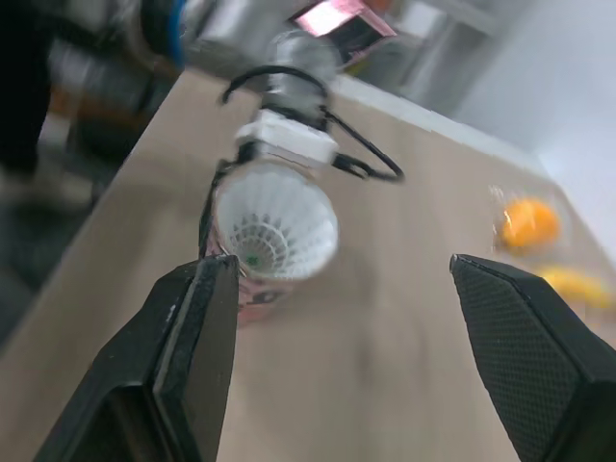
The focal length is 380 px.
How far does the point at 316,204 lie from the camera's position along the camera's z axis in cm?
23.2

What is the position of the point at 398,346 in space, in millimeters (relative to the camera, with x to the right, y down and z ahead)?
(81, 104, 343)

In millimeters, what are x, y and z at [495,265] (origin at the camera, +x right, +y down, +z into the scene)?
(44, 8, 89)

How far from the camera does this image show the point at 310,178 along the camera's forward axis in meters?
0.240

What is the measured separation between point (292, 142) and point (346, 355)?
0.184 metres

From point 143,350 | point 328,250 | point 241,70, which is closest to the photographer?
point 143,350

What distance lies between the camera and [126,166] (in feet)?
1.198

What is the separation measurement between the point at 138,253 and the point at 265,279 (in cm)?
13.9

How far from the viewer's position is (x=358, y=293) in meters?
0.369

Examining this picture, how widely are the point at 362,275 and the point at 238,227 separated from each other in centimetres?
18.5

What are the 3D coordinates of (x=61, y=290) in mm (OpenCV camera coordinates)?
(-171, 40, 257)

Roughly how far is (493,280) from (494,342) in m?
0.013

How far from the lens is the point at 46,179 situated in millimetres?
896

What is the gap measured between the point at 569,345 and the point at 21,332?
0.924ft

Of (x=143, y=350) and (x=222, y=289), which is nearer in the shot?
(x=143, y=350)

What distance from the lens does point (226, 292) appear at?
0.086m

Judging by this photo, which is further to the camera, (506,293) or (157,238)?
(157,238)

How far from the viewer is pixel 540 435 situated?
66mm

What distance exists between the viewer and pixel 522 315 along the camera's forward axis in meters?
0.071

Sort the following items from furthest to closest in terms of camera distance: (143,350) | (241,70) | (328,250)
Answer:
1. (241,70)
2. (328,250)
3. (143,350)

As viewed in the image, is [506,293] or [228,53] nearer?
[506,293]

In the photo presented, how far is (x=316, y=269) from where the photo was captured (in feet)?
0.714

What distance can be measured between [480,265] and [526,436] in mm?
36
